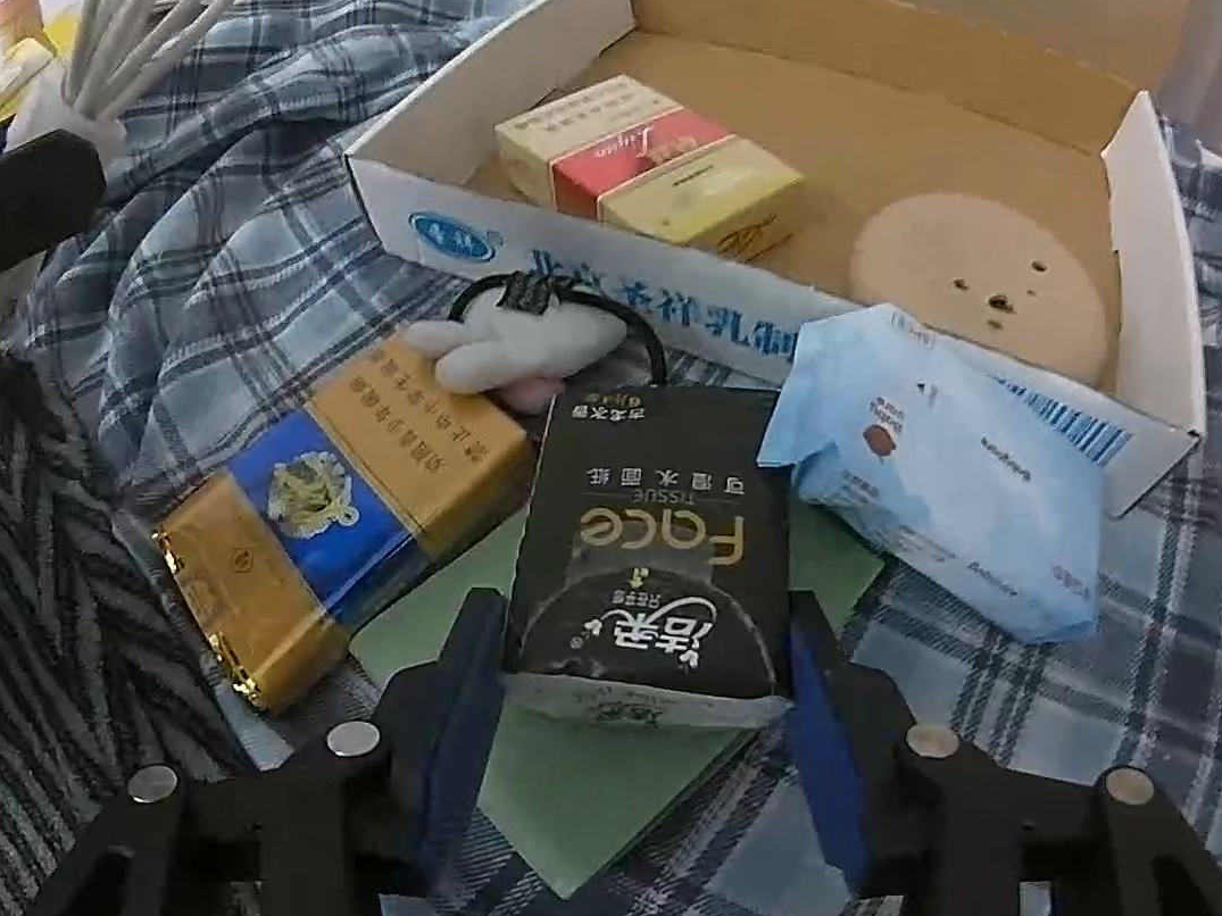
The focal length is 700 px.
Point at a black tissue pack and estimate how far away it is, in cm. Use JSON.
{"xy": [654, 533], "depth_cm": 11.7}
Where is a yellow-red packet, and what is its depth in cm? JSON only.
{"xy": [647, 174], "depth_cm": 19.4}
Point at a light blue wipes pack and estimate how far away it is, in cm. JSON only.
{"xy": [942, 485], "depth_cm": 12.0}
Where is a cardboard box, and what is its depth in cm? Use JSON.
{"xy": [523, 248], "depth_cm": 17.9}
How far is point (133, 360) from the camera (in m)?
0.185
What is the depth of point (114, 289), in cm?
21.9
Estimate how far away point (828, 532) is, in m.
0.152
